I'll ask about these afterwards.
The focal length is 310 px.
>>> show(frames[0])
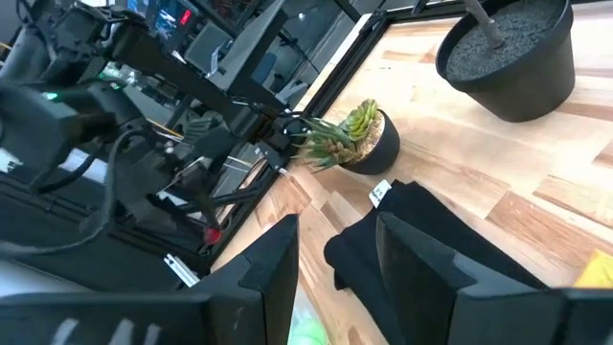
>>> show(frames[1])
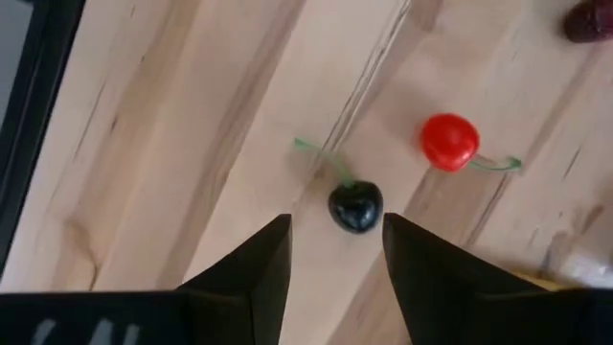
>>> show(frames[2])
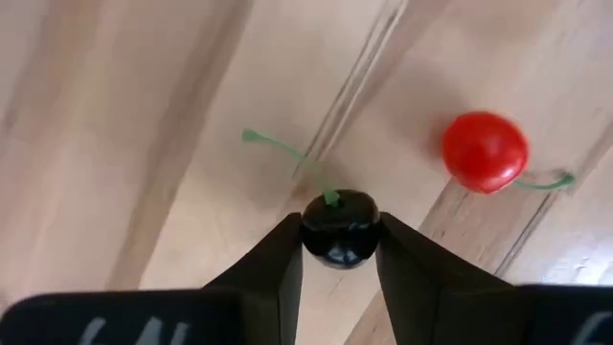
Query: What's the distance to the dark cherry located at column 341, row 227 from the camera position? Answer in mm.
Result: 94
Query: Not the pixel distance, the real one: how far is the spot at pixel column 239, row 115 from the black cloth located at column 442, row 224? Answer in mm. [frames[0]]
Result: 467
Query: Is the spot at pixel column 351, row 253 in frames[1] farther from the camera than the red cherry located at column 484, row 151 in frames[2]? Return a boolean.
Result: true
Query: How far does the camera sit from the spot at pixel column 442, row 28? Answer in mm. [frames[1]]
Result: 139
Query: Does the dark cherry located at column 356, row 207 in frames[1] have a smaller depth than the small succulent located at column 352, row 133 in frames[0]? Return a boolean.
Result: true
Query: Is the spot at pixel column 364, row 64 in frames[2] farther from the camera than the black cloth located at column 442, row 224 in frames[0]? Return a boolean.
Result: false
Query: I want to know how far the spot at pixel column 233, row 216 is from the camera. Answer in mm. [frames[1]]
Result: 162
